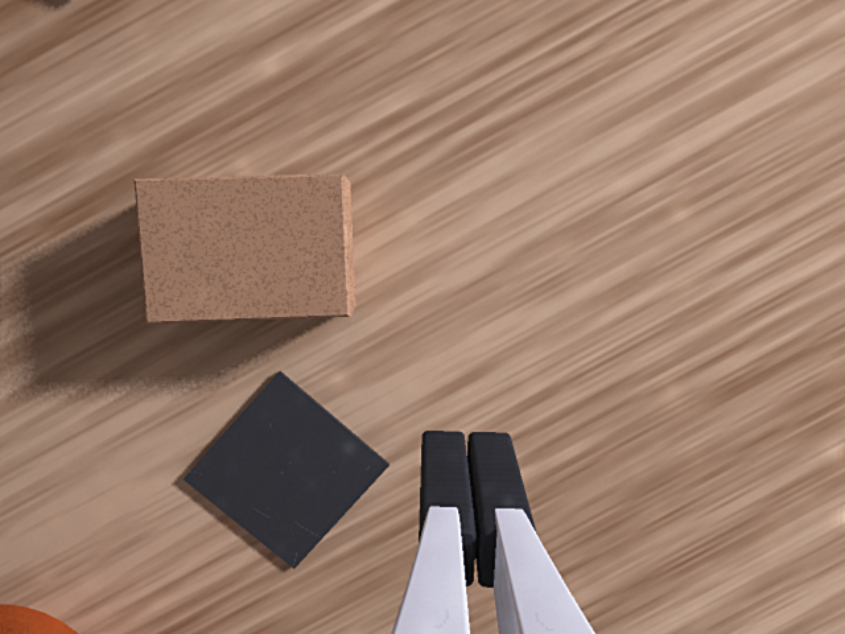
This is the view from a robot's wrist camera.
From the jaws, how far left or right is the box at column 246, row 247?
A) right by 6.2 cm
B) left by 6.2 cm
B

What's the approach distance from the fingertips to the point at column 180, row 602?
A) 7.8 cm
B) 4.3 cm
A

How far apart sideways are the gripper tips and the tile at column 287, row 470, and in what direction?
A) left by 5.8 cm
B) right by 5.8 cm
A

Tell me the along-axis distance from the gripper's tips to the tile at column 287, row 470.
A) 8.6 cm
B) 4.4 cm
C) 16.6 cm
A

Should the end effector go left or right so it's aligned with the point at column 180, row 602?
A) right
B) left
B

For the hand to aim right at the tile at column 287, row 470, up or down according to its camera?
A) up
B) down
B

